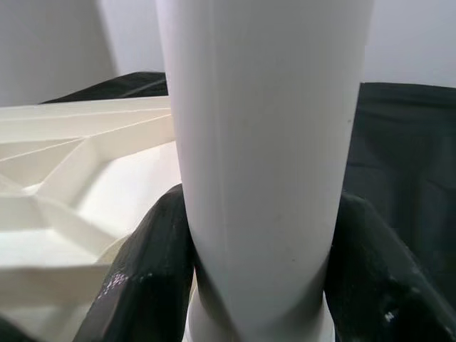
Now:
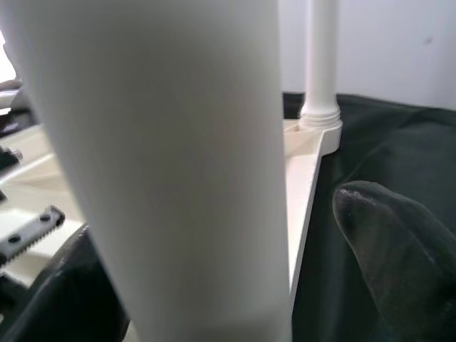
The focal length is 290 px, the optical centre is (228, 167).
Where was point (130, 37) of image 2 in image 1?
out of view
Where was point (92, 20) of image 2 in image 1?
out of view
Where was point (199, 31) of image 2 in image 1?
out of view
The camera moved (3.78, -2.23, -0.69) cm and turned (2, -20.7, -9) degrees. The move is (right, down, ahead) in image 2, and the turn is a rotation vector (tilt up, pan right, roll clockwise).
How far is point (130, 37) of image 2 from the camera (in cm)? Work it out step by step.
Match in image 1: out of view, so can't triangulate
Depth ≈ 3.8 cm
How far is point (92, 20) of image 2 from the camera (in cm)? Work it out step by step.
Match in image 1: out of view, so can't triangulate
Depth ≈ 3.6 cm
